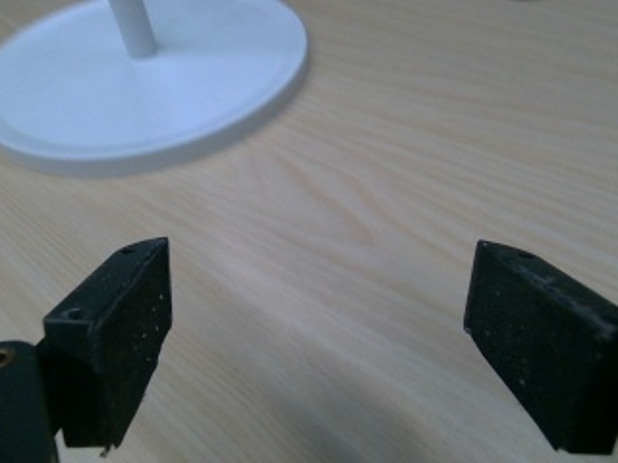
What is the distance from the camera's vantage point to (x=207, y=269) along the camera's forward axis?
0.17 m

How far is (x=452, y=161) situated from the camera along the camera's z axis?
0.20 metres

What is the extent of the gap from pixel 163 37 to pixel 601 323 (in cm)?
28.3

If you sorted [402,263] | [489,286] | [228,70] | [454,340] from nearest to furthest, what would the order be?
[489,286] < [454,340] < [402,263] < [228,70]

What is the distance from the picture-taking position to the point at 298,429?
0.13m

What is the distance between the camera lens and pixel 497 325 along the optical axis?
0.09 metres

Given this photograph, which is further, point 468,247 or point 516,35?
point 516,35

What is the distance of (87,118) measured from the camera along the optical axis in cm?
21.5

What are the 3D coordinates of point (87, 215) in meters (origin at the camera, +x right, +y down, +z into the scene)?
(-0.102, -0.008, 0.185)

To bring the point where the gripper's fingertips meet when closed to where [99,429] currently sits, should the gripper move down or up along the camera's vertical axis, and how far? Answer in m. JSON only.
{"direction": "down", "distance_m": 0.024}

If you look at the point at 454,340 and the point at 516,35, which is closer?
the point at 454,340

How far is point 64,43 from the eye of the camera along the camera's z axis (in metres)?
0.27

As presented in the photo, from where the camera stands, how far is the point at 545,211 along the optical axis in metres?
0.18

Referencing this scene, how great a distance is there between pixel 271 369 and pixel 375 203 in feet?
0.28

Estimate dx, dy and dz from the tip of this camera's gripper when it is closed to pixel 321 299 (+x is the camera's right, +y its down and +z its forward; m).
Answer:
(0.004, 0.017, 0.044)

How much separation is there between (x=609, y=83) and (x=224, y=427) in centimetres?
25.9

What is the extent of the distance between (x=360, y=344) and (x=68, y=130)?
0.18 metres

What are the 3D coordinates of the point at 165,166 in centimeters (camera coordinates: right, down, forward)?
(-7.1, -3.2, 20.2)

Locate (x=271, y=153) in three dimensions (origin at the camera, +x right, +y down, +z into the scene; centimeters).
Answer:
(-1.9, -3.9, 20.8)

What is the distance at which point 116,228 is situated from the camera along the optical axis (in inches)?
7.05

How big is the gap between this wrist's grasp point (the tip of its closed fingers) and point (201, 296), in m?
0.06

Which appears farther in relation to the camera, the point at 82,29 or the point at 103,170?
the point at 82,29

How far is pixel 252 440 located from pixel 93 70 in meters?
0.23

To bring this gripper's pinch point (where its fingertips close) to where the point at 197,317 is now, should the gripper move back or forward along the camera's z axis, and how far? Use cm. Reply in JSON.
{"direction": "forward", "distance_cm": 4.0}

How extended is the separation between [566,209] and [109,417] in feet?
0.61

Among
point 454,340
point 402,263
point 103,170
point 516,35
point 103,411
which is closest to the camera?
point 103,411

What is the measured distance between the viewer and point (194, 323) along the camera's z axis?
0.495ft
